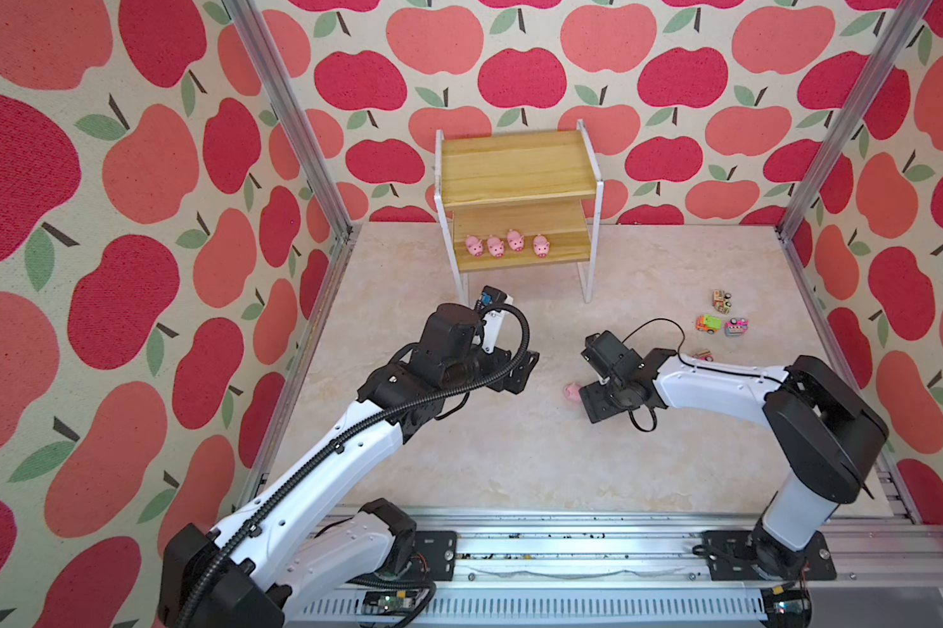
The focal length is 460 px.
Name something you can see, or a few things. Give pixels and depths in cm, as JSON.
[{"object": "green orange toy truck", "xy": [709, 325], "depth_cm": 101.4}, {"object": "pink green toy car", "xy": [734, 328], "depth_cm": 100.8}, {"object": "brown toy block car", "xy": [722, 301], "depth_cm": 105.6}, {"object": "two-tier wooden shelf", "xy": [526, 199], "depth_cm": 81.7}]
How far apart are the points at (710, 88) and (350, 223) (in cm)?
95.6
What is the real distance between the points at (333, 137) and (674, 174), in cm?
81.6
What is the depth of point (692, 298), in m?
1.087
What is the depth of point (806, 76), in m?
0.962
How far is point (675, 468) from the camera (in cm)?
84.8
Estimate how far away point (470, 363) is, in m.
0.646
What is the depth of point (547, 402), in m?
0.926
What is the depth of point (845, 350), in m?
1.048
